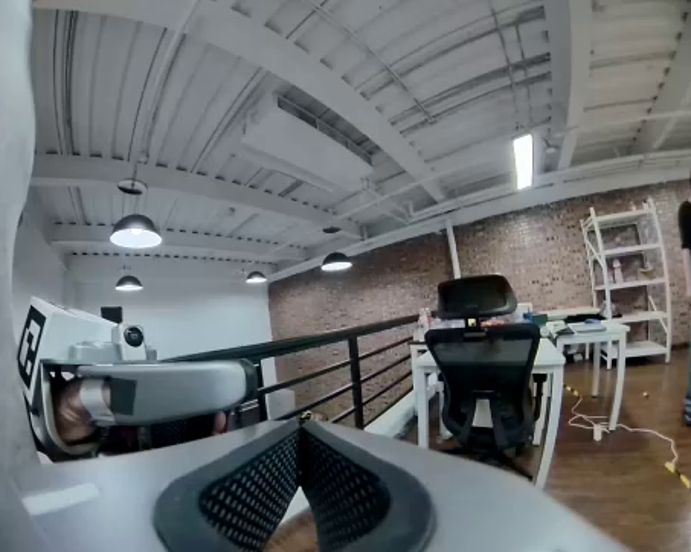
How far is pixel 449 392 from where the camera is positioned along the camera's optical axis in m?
1.113

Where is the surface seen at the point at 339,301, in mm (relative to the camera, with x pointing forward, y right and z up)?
(5743, -143, -622)

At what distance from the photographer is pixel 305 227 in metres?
5.091

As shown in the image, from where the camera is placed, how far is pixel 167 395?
0.264 feet

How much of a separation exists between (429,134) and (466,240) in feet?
6.743

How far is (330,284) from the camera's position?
5.959 m

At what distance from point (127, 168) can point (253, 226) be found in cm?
271.6

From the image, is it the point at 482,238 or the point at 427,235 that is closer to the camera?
the point at 482,238

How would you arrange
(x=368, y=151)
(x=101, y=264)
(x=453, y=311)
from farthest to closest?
(x=101, y=264) → (x=368, y=151) → (x=453, y=311)

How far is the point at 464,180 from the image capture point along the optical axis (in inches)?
150.42

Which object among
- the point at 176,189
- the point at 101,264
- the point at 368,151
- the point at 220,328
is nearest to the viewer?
the point at 176,189

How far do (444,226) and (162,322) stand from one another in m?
6.623

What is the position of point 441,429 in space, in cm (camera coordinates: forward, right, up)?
(160.5, 83.3, -120.9)

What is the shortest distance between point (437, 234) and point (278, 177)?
3018 millimetres

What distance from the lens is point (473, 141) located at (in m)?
2.762

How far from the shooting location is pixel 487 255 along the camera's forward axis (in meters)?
3.780

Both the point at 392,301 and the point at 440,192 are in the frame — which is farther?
the point at 392,301

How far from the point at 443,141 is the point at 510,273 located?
229.6 centimetres

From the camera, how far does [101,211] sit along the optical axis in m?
2.369

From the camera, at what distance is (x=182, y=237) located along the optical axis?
3.884m

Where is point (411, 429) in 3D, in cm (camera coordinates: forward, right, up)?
(184.4, 65.5, -137.9)

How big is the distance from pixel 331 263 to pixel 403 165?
193.4 centimetres
